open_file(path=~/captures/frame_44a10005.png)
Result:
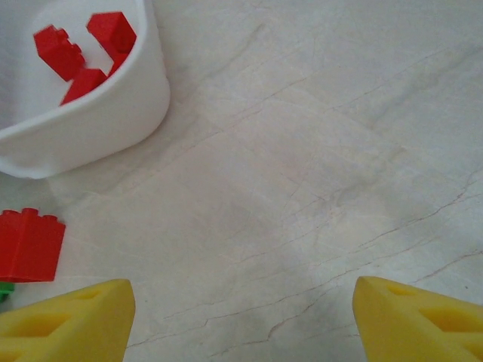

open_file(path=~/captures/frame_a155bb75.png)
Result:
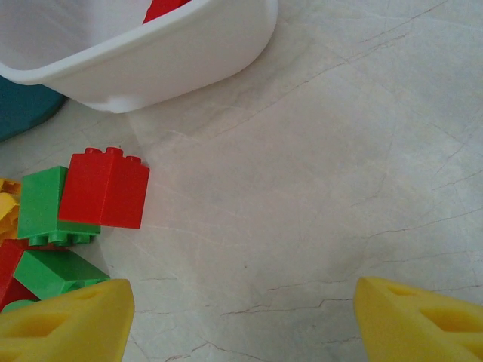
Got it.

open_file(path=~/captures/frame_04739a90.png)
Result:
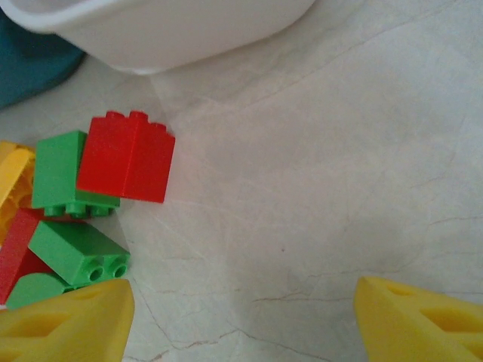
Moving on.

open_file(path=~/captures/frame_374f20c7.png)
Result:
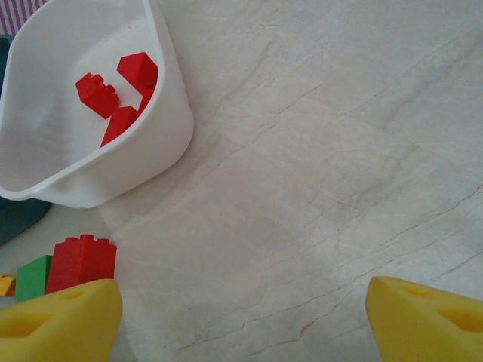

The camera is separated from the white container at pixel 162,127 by 20 centimeters.
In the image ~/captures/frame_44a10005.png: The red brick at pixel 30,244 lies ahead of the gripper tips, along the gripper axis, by 8 centimeters.
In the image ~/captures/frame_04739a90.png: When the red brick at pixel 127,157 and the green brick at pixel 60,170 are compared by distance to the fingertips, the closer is the red brick.
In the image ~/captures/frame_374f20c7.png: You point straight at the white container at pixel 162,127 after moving 5 centimeters left and 2 centimeters up.
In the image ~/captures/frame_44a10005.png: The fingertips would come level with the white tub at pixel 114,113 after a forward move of 11 centimeters.
